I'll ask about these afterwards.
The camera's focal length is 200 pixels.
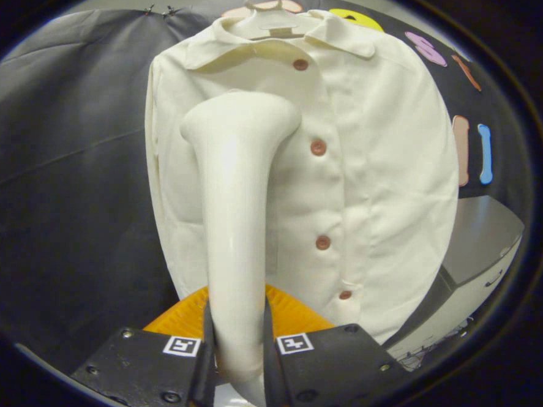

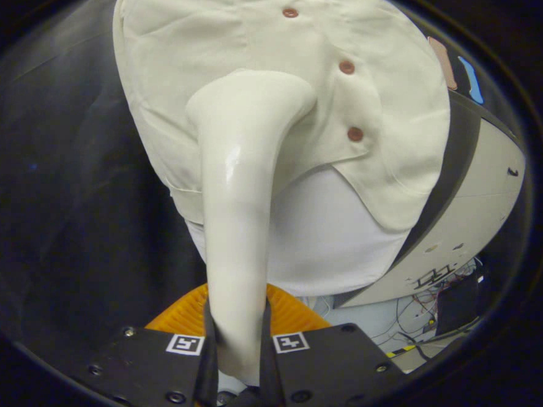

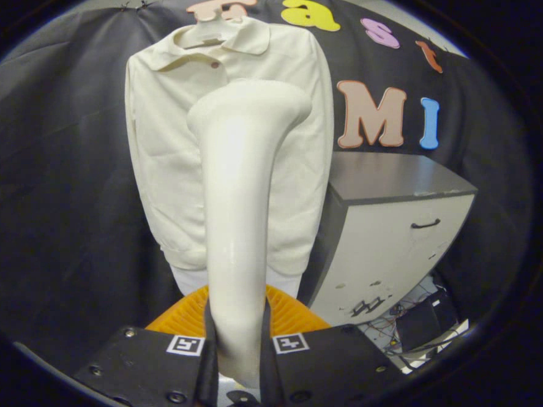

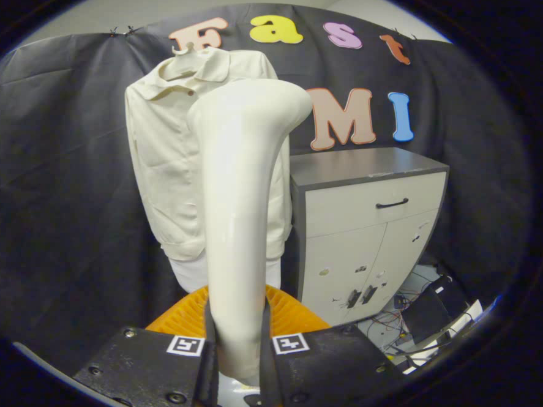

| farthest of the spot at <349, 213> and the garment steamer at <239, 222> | The spot at <349, 213> |
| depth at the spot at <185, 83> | 0.350 meters |
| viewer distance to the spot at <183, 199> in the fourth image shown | 0.464 meters |
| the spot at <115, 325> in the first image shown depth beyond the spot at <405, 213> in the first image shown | 0.088 meters |
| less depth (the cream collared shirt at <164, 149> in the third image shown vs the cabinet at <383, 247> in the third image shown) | The cream collared shirt |
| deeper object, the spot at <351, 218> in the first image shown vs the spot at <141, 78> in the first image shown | The spot at <141, 78> in the first image shown |
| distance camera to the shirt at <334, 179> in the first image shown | 0.181 meters |
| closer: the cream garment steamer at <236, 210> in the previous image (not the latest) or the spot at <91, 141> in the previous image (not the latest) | The cream garment steamer at <236, 210> in the previous image (not the latest) |
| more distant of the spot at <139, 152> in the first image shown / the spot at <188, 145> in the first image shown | The spot at <139, 152> in the first image shown |
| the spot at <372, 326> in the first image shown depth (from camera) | 0.198 meters |
